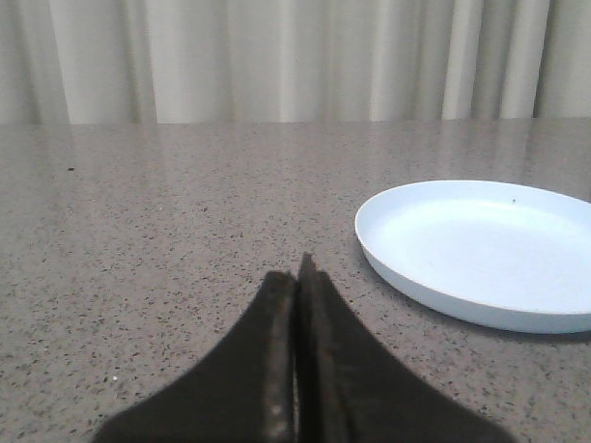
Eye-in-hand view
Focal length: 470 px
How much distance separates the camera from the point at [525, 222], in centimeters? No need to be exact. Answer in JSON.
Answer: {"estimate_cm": 37}
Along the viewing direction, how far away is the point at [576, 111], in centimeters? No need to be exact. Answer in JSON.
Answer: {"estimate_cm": 71}
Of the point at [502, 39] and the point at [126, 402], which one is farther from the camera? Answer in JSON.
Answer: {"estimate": "point at [502, 39]"}
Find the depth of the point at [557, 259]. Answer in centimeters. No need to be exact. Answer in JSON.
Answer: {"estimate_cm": 32}
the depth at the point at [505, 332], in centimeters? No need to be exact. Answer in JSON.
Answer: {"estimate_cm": 25}
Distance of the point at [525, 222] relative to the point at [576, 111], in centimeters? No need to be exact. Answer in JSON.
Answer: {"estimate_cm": 45}
